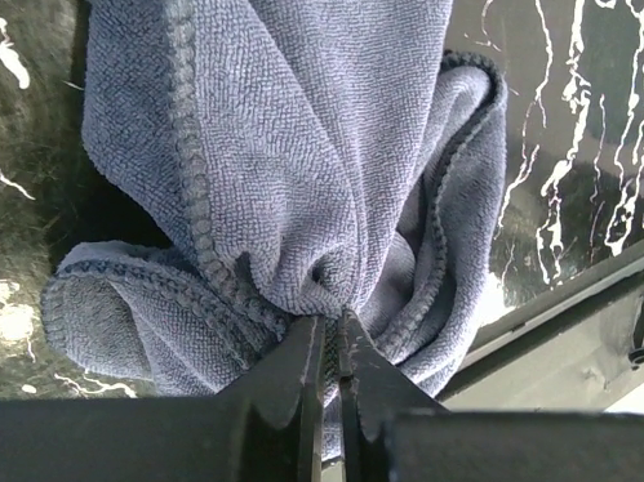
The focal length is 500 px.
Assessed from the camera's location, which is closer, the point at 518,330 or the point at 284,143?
the point at 284,143

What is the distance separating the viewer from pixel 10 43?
134 millimetres

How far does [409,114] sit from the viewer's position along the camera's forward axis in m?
0.159

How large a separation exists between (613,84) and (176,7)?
226 millimetres

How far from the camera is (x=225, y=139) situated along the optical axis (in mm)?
128

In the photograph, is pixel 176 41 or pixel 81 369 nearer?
pixel 176 41

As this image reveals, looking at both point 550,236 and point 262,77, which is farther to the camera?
point 550,236

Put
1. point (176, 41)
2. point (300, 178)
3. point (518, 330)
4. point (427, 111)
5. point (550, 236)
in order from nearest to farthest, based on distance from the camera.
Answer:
point (176, 41), point (300, 178), point (427, 111), point (550, 236), point (518, 330)

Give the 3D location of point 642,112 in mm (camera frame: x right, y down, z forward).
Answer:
(175, -70, 270)

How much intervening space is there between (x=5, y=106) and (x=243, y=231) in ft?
0.240

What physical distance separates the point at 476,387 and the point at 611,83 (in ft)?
0.604

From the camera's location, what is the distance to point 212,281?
0.450ft

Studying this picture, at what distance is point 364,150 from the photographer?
0.158 m

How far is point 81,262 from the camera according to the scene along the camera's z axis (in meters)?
0.141

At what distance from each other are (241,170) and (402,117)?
0.187 ft

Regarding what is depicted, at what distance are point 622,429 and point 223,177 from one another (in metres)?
0.112

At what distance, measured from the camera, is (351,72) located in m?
0.152

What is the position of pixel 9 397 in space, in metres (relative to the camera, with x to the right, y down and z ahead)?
(-0.106, 0.053, 0.171)

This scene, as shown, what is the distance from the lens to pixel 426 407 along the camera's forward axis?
3.03 inches

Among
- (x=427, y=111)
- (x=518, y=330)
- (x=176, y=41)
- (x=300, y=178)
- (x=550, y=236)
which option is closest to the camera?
(x=176, y=41)

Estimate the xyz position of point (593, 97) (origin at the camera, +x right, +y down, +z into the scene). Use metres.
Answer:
(0.135, -0.072, 0.246)

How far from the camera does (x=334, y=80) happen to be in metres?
0.145
